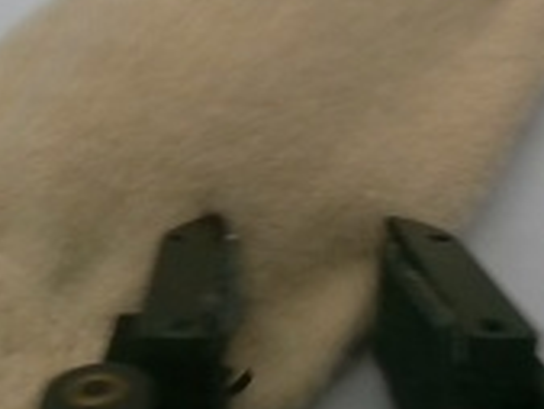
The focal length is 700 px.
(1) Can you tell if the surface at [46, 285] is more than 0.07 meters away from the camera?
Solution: Yes.
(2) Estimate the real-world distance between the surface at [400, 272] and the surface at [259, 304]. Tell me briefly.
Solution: The estimated distance from the surface at [259, 304] to the surface at [400, 272] is 0.023 meters.
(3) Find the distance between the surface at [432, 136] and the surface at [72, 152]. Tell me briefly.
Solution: Going straight from the surface at [432, 136] to the surface at [72, 152] covers 0.056 meters.
